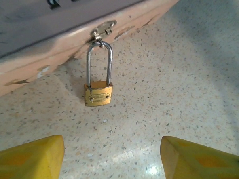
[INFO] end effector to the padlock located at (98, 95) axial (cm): 8
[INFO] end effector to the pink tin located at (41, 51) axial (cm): 3
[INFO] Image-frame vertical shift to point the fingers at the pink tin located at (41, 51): up
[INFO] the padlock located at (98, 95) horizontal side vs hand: left
